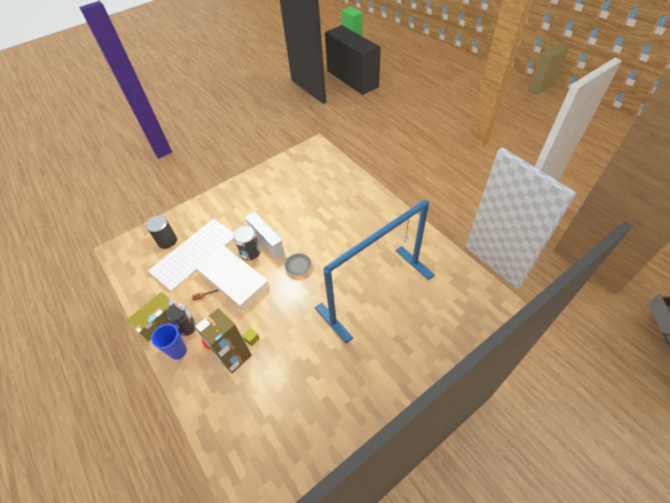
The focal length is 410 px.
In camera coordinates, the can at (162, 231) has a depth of 4.7 ft.
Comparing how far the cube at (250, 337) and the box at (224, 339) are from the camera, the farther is the cube.
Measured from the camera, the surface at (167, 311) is 4.0 ft away.
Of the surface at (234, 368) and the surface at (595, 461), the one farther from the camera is the surface at (595, 461).
